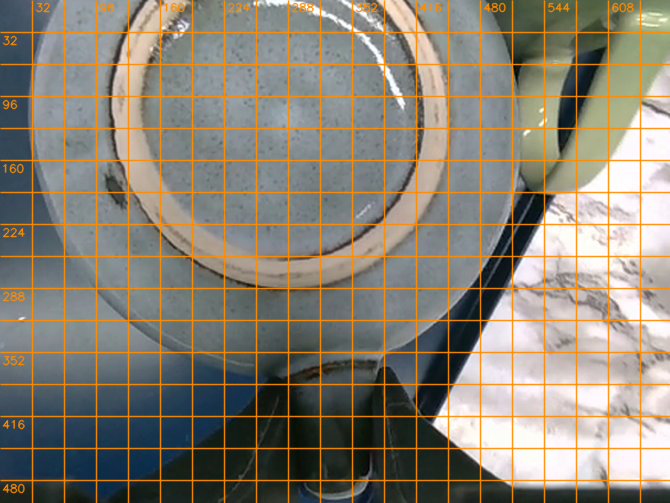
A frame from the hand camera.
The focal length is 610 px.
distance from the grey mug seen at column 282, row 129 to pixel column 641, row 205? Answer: 17.2 cm
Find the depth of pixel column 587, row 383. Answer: 22.7 cm
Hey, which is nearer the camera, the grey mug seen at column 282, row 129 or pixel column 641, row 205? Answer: the grey mug seen at column 282, row 129
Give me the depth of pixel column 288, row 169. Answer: 9.3 cm
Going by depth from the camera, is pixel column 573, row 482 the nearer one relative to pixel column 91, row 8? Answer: no
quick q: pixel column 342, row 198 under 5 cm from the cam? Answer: no
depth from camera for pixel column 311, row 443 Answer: 9.4 cm
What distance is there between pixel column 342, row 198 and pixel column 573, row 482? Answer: 19.8 cm
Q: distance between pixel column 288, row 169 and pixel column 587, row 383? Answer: 18.2 cm
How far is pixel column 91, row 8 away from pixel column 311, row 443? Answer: 7.3 cm
